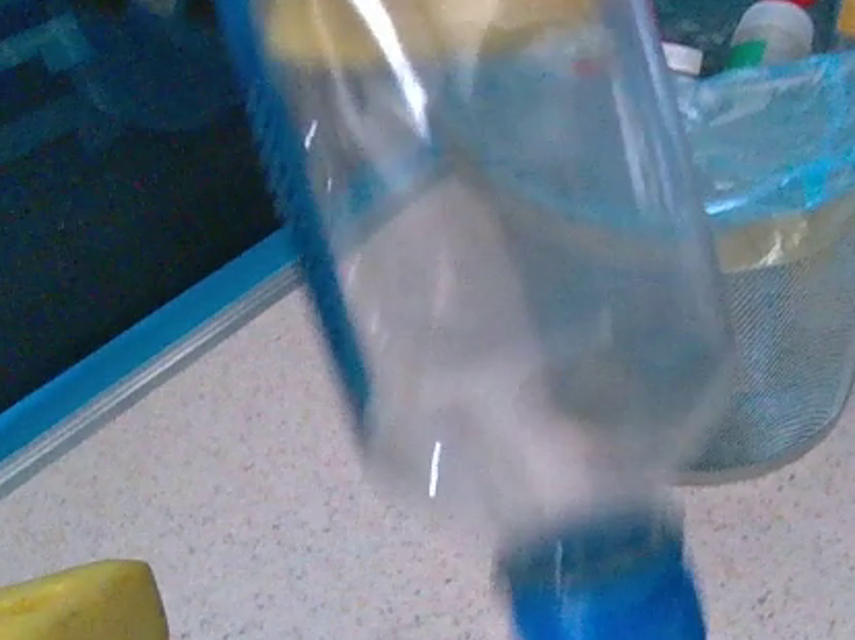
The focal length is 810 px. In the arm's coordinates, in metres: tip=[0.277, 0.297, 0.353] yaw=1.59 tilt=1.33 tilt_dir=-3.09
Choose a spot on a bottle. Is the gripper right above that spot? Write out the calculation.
Bottle: pixel (777, 29)
Spot straight below the gripper: below the picture
Offset right in the picture: about 0.105 m
Offset up in the picture: about 0.362 m
Picture right, in the arm's axes = (cos(yaw), sin(yaw)) = (cos(1.59), sin(1.59)) = (-0.019, 1.000)
Picture up, in the arm's axes = (-sin(yaw), cos(yaw)) = (-1.000, -0.019)
Move = offset right * picture right + offset up * picture up = 0.105 * (-0.019, 1.000) + 0.362 * (-1.000, -0.019) = (-0.364, 0.098) m
New position = tip + move = (0.277, 0.297) + (-0.364, 0.098) = (-0.087, 0.395) m
Distance to move = sqrt((-0.364)^2 + 0.098^2) = 0.377 m
Lined up (within 0.02 m)? 0.377 >= 0.02, so no
